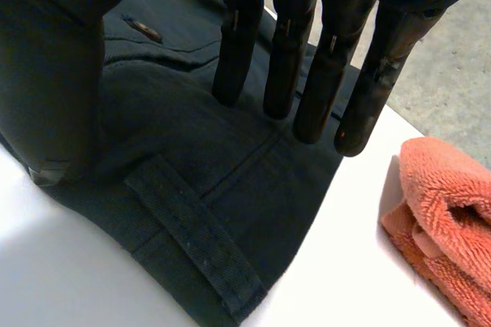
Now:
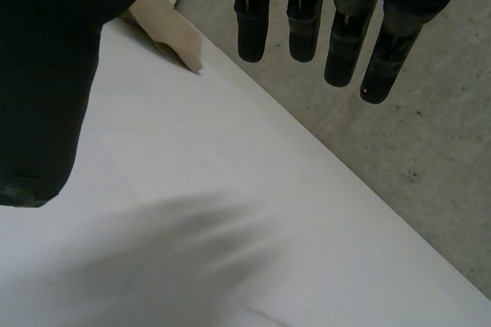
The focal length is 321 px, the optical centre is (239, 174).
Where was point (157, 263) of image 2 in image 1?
out of view
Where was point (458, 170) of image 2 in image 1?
out of view
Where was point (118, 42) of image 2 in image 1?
out of view
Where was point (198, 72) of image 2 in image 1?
out of view
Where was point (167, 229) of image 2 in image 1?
out of view
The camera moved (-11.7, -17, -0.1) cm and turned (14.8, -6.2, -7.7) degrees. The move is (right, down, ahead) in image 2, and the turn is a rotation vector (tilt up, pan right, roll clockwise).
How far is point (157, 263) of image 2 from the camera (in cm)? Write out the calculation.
Same point in image 1: out of view, so can't triangulate
Estimated depth ≈ 19.9 cm
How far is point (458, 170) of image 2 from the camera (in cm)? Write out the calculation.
Same point in image 1: out of view, so can't triangulate
Estimated depth ≈ 57.2 cm
